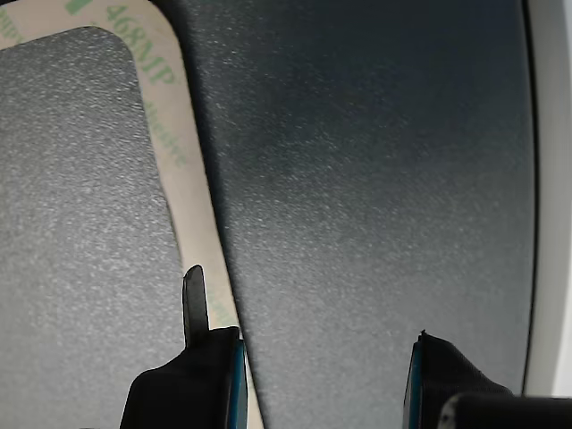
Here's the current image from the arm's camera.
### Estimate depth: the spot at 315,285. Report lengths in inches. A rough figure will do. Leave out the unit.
6

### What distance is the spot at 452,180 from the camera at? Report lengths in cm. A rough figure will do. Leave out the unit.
15

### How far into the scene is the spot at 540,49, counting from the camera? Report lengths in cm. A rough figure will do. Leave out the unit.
14

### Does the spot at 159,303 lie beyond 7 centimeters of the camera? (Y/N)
Y

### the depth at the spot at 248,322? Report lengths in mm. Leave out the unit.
165

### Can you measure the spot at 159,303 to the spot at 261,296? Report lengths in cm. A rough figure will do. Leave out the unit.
3

